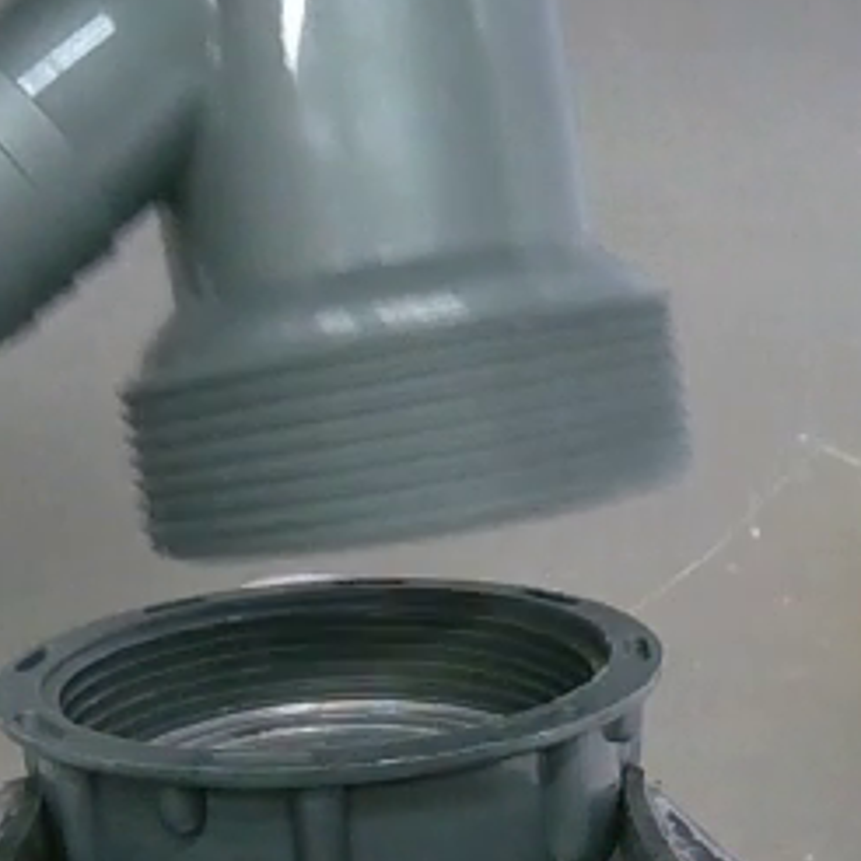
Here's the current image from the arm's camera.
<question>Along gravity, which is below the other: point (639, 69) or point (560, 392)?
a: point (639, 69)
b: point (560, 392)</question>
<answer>a</answer>
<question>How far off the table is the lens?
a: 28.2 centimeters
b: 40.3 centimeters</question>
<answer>b</answer>
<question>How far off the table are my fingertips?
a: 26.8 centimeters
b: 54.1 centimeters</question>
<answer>a</answer>
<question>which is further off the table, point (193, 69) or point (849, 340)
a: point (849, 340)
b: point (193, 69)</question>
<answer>b</answer>
